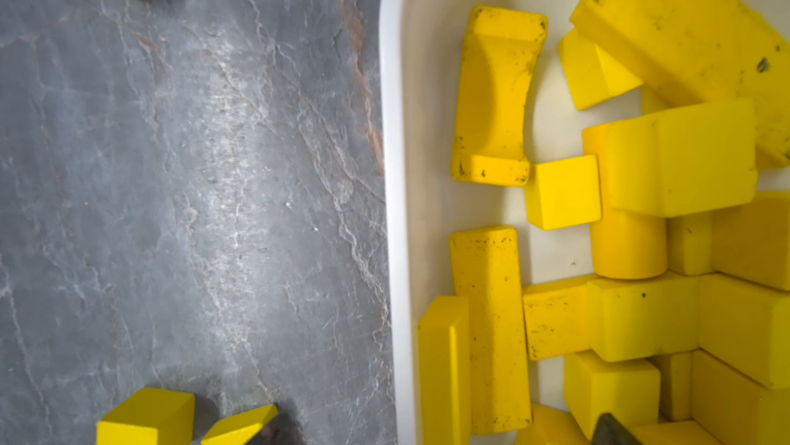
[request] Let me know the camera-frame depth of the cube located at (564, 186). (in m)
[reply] I'd say 0.136 m.
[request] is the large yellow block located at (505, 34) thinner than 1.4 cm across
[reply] No.
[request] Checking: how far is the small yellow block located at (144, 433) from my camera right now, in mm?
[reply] The small yellow block located at (144, 433) sits about 147 mm away.
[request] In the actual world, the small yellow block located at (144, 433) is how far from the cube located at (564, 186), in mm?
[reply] approx 200 mm
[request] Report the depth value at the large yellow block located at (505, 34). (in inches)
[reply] About 4.9 in.
